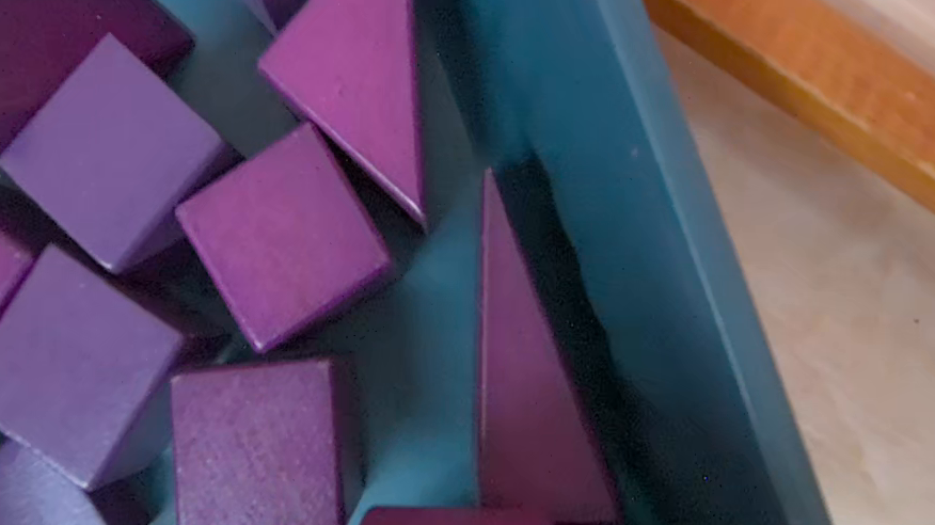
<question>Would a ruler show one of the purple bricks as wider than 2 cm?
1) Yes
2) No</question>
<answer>1</answer>
